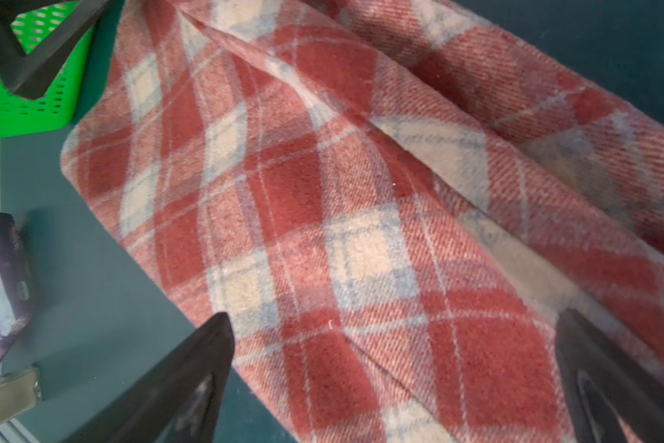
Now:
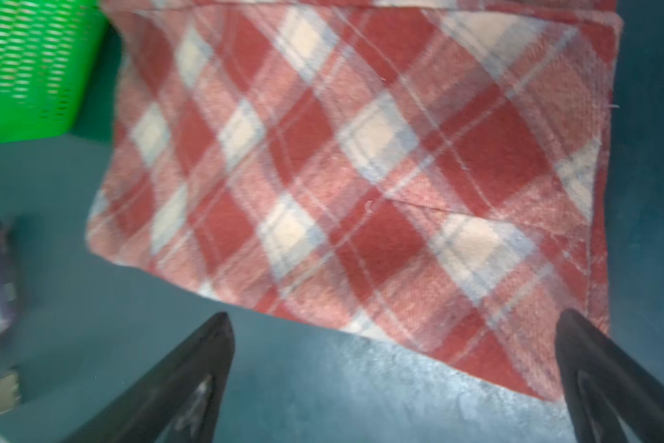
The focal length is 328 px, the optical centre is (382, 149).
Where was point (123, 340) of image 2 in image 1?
[134, 348]
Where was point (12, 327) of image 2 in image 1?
[29, 325]
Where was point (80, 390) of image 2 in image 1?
[96, 395]
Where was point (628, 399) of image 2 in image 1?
on the gripper
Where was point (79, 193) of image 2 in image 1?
hidden
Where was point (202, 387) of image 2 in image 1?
on the gripper
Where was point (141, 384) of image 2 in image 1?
on the gripper
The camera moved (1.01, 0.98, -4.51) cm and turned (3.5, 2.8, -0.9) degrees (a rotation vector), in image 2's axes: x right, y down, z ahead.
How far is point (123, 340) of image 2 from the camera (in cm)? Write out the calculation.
Same point in image 1: (134, 348)
Lens distortion: small, but non-square pixels can throw off triangulation
Depth ≈ 33.3 cm
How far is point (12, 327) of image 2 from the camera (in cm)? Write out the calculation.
Same point in image 1: (29, 325)
Lens distortion: small, but non-square pixels can throw off triangulation
Depth ≈ 43.7 cm
